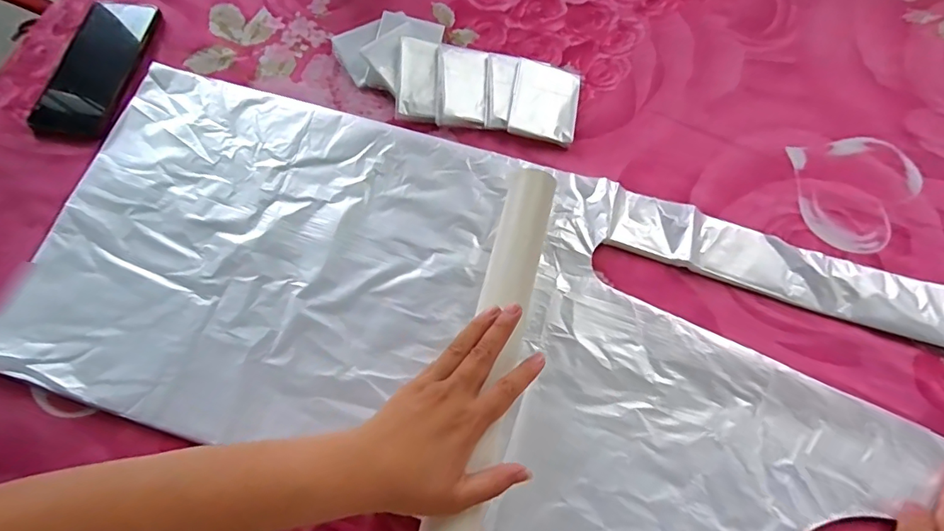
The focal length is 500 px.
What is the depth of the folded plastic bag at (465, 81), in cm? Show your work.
Endpoints: (464, 48), (460, 127)
Actual size ≈ 7.8 cm
Size in pixels = √((464 - 460)² + (127 - 48)²) = 79 px
Distance from the camera = focal length × actual size / size in pixels = 500 × 7.8 / 79 = 49.4 cm
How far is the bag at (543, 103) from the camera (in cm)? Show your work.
Endpoints: (550, 65), (532, 138)
Actual size ≈ 7.4 cm
Size in pixels = √((550 - 532)² + (138 - 65)²) = 75 px
Distance from the camera = focal length × actual size / size in pixels = 500 × 7.4 / 75 = 49.3 cm
